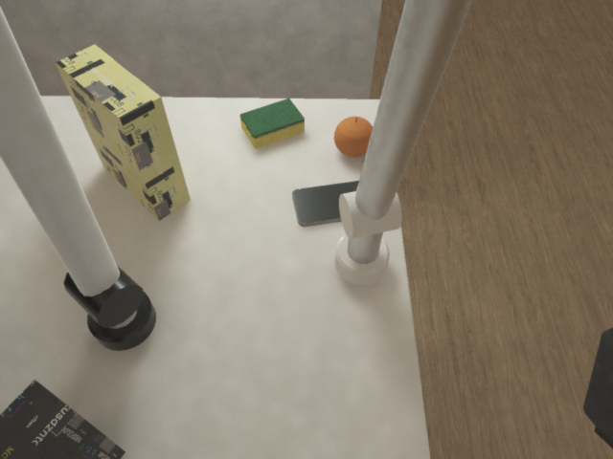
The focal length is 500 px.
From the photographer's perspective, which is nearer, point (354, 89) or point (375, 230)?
point (375, 230)

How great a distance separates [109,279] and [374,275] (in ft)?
1.130

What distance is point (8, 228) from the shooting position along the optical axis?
2.554ft

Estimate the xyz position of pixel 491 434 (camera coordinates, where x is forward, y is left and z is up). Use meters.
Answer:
(1.343, -0.497, -0.551)

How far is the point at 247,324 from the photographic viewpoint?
0.684 metres

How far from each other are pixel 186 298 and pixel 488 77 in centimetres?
198.7

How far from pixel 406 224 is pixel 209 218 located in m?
1.091

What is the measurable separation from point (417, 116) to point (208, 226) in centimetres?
43.3

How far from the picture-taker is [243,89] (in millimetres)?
1298

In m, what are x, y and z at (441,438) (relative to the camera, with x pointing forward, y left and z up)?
(1.336, -0.359, -0.559)

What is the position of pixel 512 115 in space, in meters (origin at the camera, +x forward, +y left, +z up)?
(2.099, -0.865, 0.480)

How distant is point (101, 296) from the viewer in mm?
571

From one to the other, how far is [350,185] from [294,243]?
0.143m

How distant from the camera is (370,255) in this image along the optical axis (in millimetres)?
685

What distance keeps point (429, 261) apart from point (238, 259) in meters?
1.055

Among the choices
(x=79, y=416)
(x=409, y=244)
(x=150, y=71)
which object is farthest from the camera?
(x=409, y=244)

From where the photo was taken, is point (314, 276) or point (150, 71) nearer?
point (314, 276)

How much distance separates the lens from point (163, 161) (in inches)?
28.14

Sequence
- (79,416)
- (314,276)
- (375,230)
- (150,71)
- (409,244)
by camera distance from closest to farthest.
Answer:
(79,416), (375,230), (314,276), (150,71), (409,244)

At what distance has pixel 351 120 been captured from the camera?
833mm

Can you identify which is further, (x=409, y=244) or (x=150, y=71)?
(x=409, y=244)

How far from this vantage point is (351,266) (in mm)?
699

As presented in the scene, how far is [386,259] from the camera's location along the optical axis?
2.318 ft
